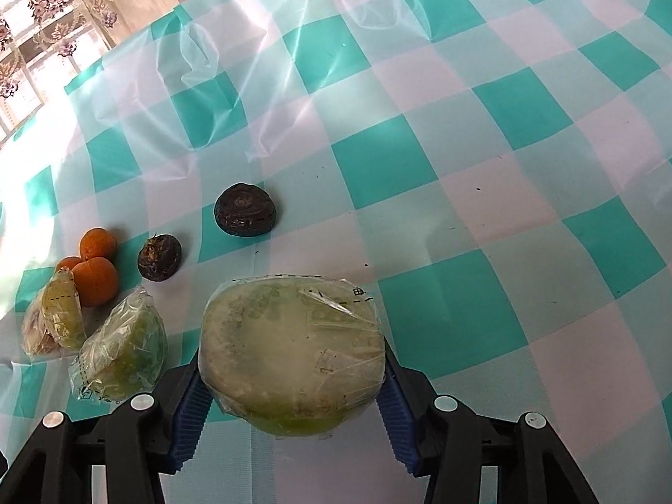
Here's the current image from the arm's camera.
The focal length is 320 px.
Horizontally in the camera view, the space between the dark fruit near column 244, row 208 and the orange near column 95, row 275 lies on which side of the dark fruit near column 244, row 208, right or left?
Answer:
Left.
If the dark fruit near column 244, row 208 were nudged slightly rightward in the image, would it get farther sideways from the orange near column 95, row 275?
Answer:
Yes.
